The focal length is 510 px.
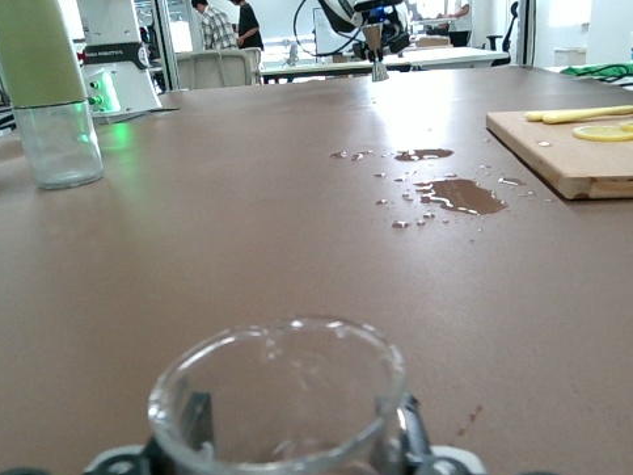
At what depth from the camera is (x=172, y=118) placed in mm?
1022

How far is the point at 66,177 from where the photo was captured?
53.2 cm

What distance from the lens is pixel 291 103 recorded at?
1.111 metres

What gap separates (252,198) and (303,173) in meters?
0.083

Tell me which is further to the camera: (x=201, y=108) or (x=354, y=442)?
(x=201, y=108)

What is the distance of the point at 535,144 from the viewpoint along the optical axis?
456 millimetres

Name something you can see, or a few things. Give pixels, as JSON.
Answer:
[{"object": "glass", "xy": [277, 407]}]

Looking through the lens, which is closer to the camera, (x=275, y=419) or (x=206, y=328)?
(x=275, y=419)

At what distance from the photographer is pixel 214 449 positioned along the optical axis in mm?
127

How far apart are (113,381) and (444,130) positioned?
55.5cm

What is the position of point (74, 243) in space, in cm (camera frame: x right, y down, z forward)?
(-17.3, 0.4, 36.7)

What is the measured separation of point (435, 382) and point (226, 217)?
0.246m

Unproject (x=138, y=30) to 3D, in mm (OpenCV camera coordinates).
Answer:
(-370, -430, 1058)

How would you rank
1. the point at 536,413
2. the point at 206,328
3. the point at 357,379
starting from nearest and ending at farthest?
the point at 357,379 < the point at 536,413 < the point at 206,328

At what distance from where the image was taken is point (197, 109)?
1.148 metres

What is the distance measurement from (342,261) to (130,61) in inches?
37.00

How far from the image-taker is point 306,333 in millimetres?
126

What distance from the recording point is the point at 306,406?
13.0cm
